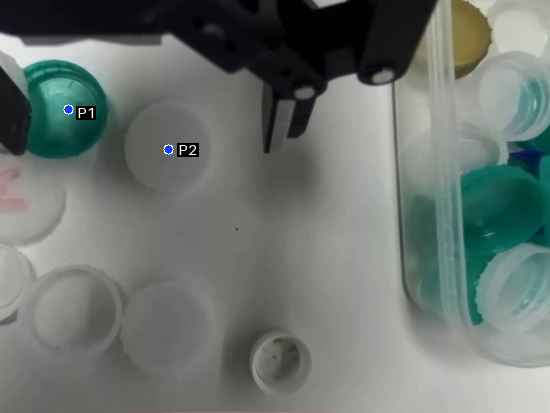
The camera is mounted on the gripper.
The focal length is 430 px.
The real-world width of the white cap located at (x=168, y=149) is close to 1.6 inches.
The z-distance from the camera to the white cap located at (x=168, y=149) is 7.3 inches.
